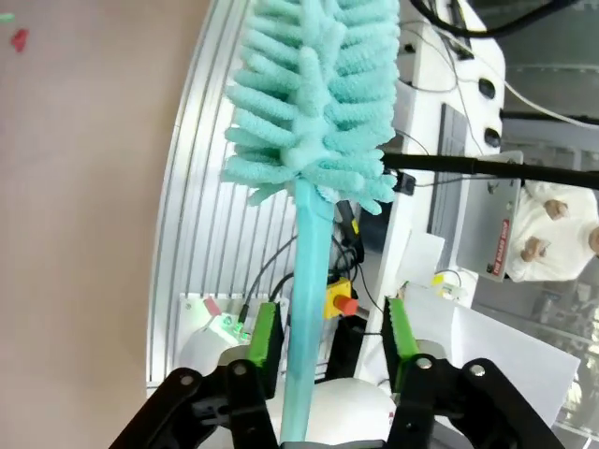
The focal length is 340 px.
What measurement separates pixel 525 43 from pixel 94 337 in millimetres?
3154

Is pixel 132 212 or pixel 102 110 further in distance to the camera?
pixel 132 212

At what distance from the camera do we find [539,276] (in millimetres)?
1246

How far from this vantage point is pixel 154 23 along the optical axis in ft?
1.11

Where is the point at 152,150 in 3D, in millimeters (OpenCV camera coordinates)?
(-180, -95, 375)

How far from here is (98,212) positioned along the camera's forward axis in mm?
347

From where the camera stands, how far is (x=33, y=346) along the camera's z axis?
30.7 cm

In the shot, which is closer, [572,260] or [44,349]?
[44,349]

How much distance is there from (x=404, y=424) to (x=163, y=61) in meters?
0.43

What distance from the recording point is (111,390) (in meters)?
0.38

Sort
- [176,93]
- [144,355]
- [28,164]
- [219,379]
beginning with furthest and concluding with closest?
1. [144,355]
2. [176,93]
3. [28,164]
4. [219,379]

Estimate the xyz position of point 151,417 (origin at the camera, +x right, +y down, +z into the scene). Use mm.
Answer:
(-40, 50, 75)

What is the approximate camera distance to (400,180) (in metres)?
0.74

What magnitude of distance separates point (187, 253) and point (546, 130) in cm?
249.5

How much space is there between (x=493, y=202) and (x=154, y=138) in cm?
84.3

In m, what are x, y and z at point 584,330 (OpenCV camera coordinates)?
(2.252, 0.808, 1.938)

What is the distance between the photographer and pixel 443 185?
844 mm

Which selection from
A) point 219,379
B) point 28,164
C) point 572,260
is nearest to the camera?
point 219,379

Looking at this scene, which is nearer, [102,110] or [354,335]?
[102,110]

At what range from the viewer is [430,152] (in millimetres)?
797

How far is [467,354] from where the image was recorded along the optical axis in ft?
1.88

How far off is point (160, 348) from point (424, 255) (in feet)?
1.98

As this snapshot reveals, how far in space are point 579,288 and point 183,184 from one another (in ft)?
9.25
